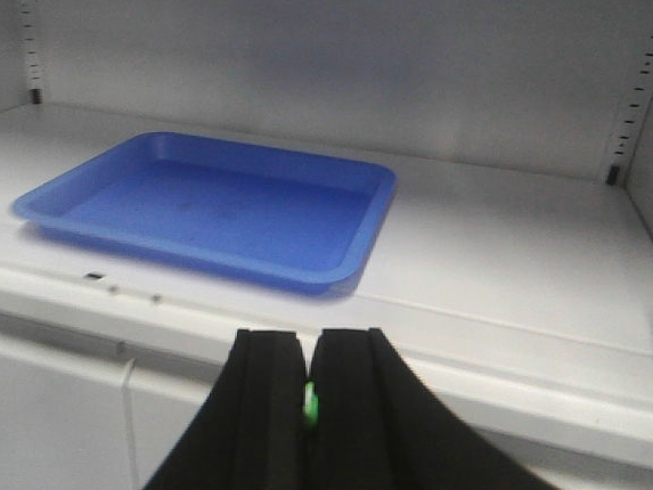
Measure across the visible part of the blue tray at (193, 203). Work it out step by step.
Actual size ≈ 32.8 cm
Opposite edges: (51, 180), (375, 234)
Size in pixels = √((375 − 51)² + (234 − 180)²) = 328 px
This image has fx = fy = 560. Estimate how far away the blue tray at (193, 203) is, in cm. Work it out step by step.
Depth = focal length × actual size ÷ size in pixels = 560 × 32.8 ÷ 328 = 56.0 cm
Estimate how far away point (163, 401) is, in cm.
46.9
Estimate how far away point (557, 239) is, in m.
0.576
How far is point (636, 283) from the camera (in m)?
0.507
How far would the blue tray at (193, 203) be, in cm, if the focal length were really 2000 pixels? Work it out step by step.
Depth = focal length × actual size ÷ size in pixels = 2000 × 32.8 ÷ 328 = 200.0 cm
